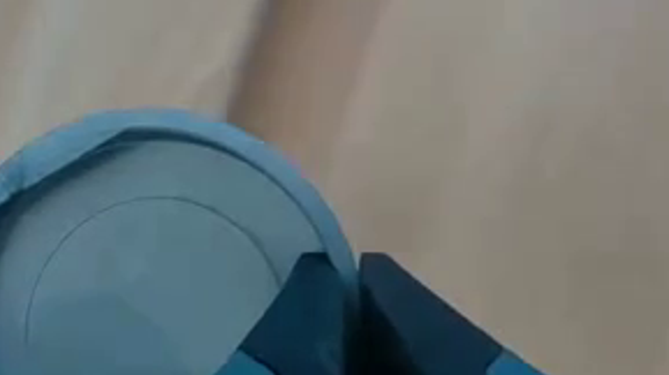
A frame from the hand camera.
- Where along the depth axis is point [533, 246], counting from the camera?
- 30 cm.
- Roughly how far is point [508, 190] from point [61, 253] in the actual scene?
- 22 cm.
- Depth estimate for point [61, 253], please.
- 11 cm.
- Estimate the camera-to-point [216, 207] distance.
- 11 cm.
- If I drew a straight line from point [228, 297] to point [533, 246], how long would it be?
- 21 cm.
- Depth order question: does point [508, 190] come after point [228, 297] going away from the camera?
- Yes.
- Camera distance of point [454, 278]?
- 31 cm.
